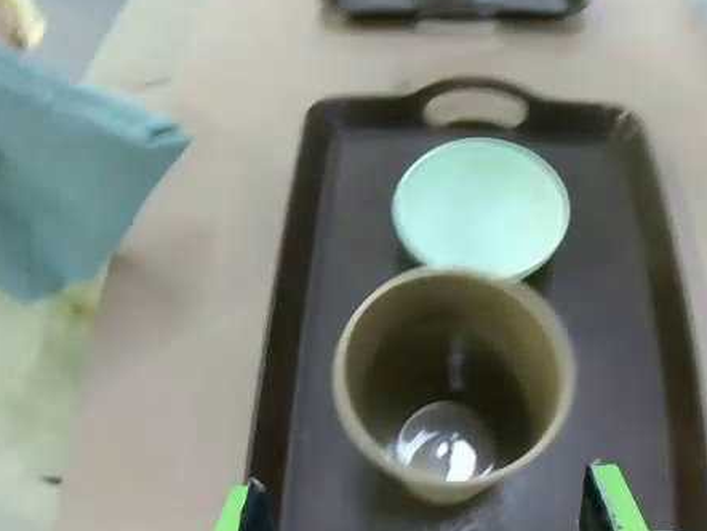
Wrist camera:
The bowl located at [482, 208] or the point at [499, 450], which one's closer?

the point at [499, 450]

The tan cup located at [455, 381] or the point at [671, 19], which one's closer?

the tan cup located at [455, 381]

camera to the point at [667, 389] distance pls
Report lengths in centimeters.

34.4 centimeters

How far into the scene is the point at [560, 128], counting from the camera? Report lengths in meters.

0.470 meters

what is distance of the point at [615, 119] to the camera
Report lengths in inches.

17.9 inches

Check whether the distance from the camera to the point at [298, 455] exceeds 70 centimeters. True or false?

false

